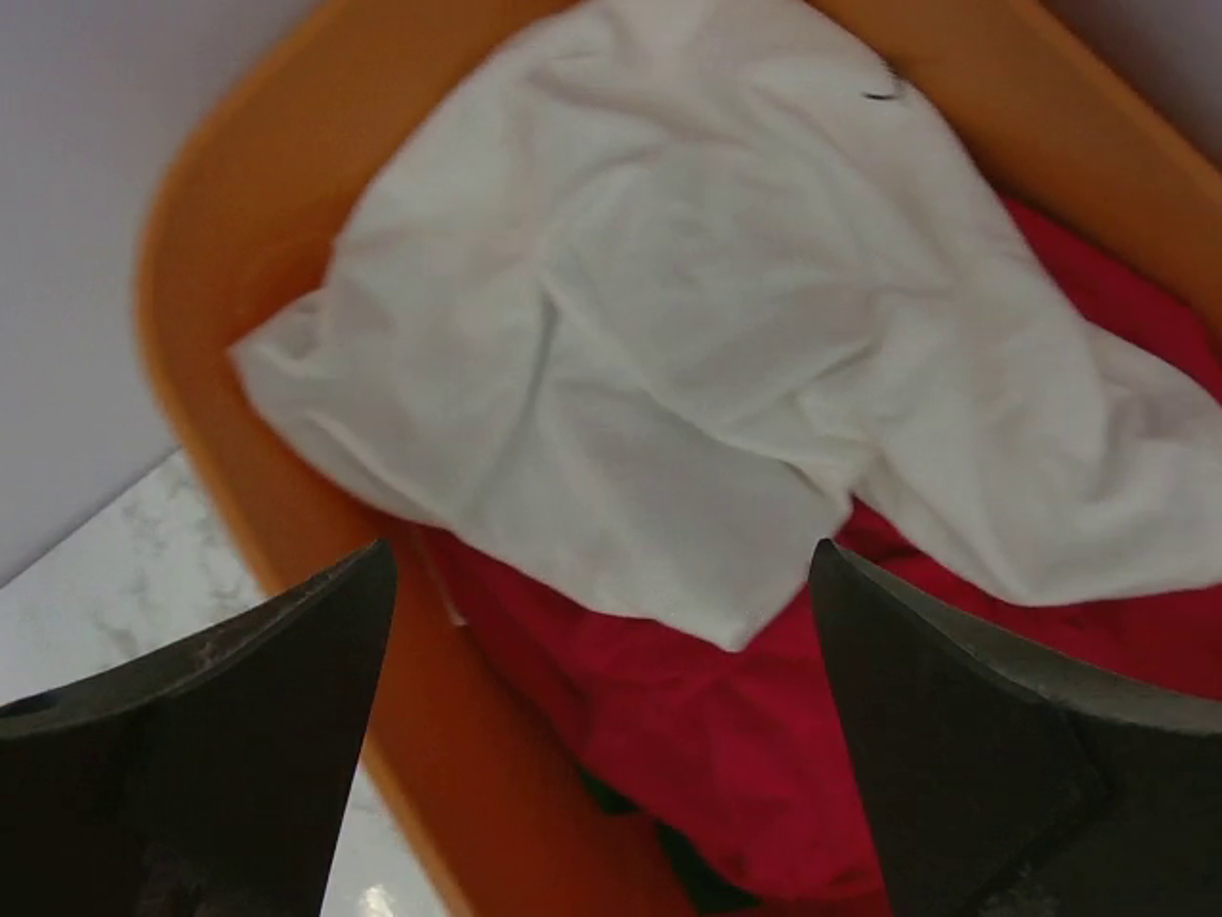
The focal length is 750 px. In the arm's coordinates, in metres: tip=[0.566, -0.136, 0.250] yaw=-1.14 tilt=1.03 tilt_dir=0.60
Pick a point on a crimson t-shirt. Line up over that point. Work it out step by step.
Crimson t-shirt: at (764, 707)
Going straight down, the gripper lands at: (685, 565)
Error right in the image ≈ 0.025 m
Error up in the image ≈ -0.044 m
Image right, in the arm's axes = (cos(yaw), sin(yaw)) = (cos(-1.14), sin(-1.14)) = (0.418, -0.909)
Image up, in the arm's axes = (-sin(yaw), cos(yaw)) = (0.909, 0.418)
Move = error right · image right + error up · image up = 0.025 · (0.418, -0.909) + (-0.044) · (0.909, 0.418) = (-0.030, -0.041) m
Target = tip + move = (0.566, -0.136) + (-0.030, -0.041) = (0.536, -0.177) m
Distance to move = √((-0.030)² + (-0.041)²) = 0.051 m
Lined up to begin with (within 0.02 m)? 0.051 ≥ 0.02, so no
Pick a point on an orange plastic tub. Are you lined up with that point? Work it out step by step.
Orange plastic tub: at (285, 480)
Going straight down, the gripper lands at: (685, 565)
Error right in the image ≈ -0.137 m
Error up in the image ≈ 0.031 m
Image right, in the arm's axes = (cos(yaw), sin(yaw)) = (cos(-1.14), sin(-1.14)) = (0.418, -0.909)
Image up, in the arm's axes = (-sin(yaw), cos(yaw)) = (0.909, 0.418)
Move = error right · image right + error up · image up = -0.137 · (0.418, -0.909) + 0.031 · (0.909, 0.418) = (-0.029, 0.137) m
Target = tip + move = (0.566, -0.136) + (-0.029, 0.137) = (0.537, 0.001) m
Distance to move = √((-0.029)² + 0.137²) = 0.140 m
Lined up (within 0.02 m)? 0.140 ≥ 0.02, so no
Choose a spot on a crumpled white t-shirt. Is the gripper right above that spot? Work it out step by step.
Crumpled white t-shirt: at (688, 363)
Going straight down, the gripper lands at: (685, 565)
Error right in the image ≈ 0.002 m
Error up in the image ≈ 0.069 m
Image right, in the arm's axes = (cos(yaw), sin(yaw)) = (cos(-1.14), sin(-1.14)) = (0.418, -0.909)
Image up, in the arm's axes = (-sin(yaw), cos(yaw)) = (0.909, 0.418)
Move = error right · image right + error up · image up = 0.002 · (0.418, -0.909) + 0.069 · (0.909, 0.418) = (0.064, 0.027) m
Target = tip + move = (0.566, -0.136) + (0.064, 0.027) = (0.630, -0.109) m
Distance to move = √(0.064² + 0.027²) = 0.069 m
Lined up (within 0.02 m)? 0.069 ≥ 0.02, so no
